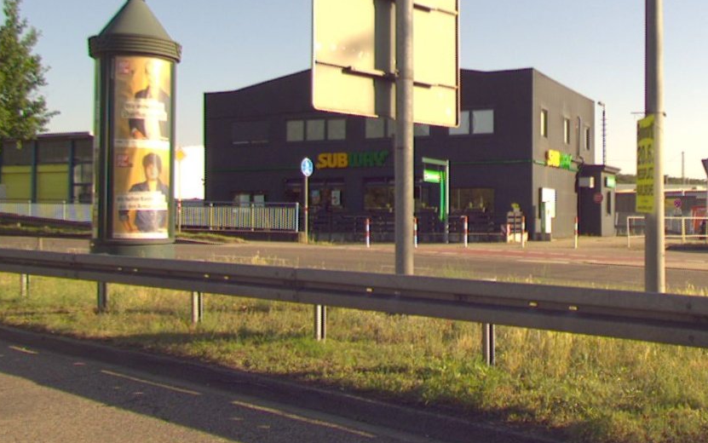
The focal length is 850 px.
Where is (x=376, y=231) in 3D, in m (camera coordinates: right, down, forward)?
(1.03, 0.40, 36.71)

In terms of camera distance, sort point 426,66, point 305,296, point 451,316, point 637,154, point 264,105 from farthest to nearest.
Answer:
point 264,105 > point 426,66 > point 637,154 > point 305,296 > point 451,316

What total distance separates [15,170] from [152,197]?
45254 mm

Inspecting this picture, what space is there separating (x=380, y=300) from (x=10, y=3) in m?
34.8

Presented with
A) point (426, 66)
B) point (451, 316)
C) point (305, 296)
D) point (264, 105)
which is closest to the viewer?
point (451, 316)

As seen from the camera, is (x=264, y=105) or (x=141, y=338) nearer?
(x=141, y=338)

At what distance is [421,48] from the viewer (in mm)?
10738

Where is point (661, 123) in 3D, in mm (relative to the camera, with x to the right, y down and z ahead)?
(2931, -903, 7771)

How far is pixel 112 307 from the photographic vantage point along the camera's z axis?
11.0 meters

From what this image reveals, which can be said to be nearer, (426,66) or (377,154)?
(426,66)

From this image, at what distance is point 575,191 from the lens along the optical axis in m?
42.3

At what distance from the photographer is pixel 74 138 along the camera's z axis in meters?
55.0

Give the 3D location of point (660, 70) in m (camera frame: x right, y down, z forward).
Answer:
(2.91, -1.40, 7.73)

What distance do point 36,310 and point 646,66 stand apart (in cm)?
820

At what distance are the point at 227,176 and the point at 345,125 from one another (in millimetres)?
7475

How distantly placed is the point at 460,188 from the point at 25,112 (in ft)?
60.8

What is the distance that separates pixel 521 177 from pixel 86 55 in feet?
74.7

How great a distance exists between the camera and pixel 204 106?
4520 cm

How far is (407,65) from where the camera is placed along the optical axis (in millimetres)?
10141

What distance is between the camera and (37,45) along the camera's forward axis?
38.4 metres

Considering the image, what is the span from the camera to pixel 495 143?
121 feet

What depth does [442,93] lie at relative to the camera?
11.0 m

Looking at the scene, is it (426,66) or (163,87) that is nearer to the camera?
(426,66)
